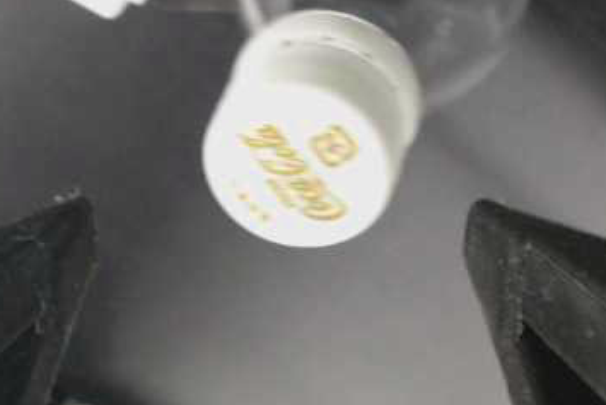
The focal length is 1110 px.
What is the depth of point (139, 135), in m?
0.44
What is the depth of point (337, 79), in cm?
17.0
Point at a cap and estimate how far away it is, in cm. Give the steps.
Position in the image: (313, 130)
Edges: (268, 240), (356, 17)
Apparent size = √((356 - 268)² + (240 - 17)²) = 240 px
Actual size ≈ 3.9 cm
Depth = focal length · actual size / apparent size = 1110 · 3.9 / 240 = 18.0 cm
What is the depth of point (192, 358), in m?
0.50
